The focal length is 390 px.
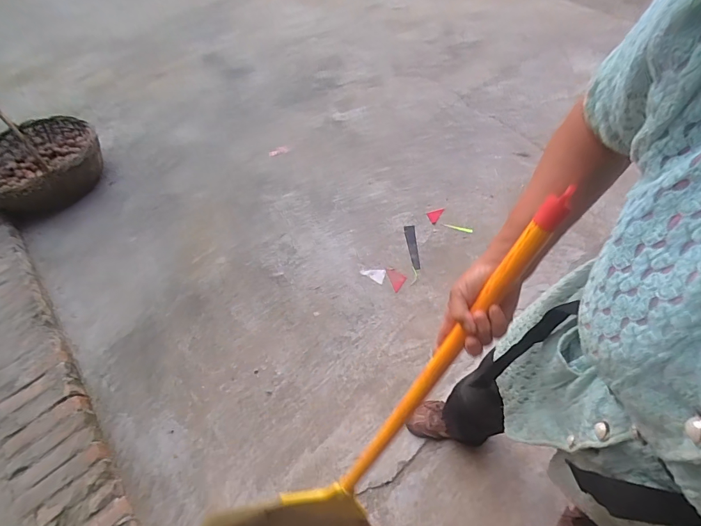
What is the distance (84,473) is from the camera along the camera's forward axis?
3.423 ft

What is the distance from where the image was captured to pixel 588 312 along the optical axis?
29.0cm

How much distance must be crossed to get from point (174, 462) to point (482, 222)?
1.311 m

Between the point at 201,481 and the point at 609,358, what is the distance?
1.115 meters

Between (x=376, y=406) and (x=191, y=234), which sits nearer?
(x=376, y=406)

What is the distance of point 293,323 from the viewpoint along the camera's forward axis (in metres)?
1.337

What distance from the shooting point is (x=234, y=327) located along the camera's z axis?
1359 millimetres

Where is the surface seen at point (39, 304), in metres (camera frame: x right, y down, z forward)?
(-1.099, 0.148, 1.376)

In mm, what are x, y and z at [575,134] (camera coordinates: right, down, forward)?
(235, -134, 405)

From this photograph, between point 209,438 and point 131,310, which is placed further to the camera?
point 131,310

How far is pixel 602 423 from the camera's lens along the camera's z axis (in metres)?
0.351

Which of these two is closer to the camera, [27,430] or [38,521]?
[38,521]

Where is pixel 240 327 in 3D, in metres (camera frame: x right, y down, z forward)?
(-0.383, 0.224, 1.357)

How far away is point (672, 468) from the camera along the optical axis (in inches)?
9.61

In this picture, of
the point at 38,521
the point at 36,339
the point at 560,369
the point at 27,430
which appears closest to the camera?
the point at 560,369

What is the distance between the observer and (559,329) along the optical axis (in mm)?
460

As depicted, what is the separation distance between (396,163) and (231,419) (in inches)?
49.95

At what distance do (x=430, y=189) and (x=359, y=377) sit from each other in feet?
2.898

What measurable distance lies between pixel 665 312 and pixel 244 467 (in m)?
1.114

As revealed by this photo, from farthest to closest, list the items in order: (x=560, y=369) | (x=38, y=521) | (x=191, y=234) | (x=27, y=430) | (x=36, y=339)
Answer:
(x=191, y=234) → (x=36, y=339) → (x=27, y=430) → (x=38, y=521) → (x=560, y=369)

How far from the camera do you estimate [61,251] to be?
1.625 metres

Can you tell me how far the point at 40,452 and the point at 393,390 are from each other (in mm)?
1007

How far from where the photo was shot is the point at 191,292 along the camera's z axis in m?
1.430
